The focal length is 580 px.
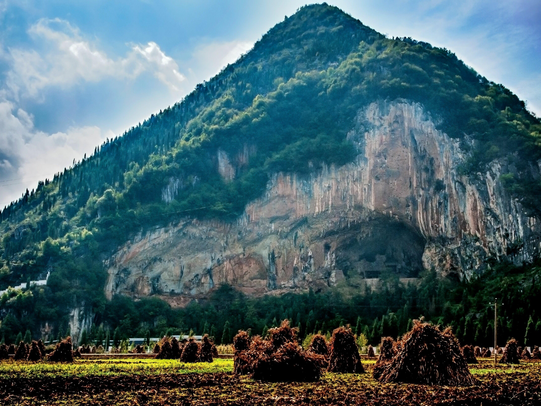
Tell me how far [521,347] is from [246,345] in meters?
30.7

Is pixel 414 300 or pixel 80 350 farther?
pixel 414 300

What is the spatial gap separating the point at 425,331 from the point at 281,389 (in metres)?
6.34

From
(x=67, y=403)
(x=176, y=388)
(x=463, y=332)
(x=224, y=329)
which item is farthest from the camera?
(x=224, y=329)

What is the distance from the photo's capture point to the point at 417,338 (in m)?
22.5

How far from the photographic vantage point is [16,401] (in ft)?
55.9

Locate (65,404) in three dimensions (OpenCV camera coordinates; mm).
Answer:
(-5785, 5704, 16448)

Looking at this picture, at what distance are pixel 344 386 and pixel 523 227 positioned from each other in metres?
66.4

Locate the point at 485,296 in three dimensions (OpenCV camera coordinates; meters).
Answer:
(26.84, 11.72, 71.72)

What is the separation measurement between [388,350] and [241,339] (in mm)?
8723

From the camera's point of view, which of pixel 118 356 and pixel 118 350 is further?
pixel 118 350

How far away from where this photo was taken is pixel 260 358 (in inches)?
942

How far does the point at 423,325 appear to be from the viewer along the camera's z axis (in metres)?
22.7

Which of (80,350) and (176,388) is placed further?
(80,350)

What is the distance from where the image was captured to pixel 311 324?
3015 inches

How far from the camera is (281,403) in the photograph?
1668 centimetres

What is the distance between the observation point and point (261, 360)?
78.2ft

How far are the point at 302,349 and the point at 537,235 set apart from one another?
63.3 m

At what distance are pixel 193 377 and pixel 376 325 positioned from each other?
46971 millimetres

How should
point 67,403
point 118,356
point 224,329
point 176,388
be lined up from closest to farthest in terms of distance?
point 67,403 → point 176,388 → point 118,356 → point 224,329

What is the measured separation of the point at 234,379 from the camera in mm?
23722

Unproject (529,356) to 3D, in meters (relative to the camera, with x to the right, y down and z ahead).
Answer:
(21.35, 12.62, 47.14)

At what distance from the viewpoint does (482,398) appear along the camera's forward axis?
17684 mm
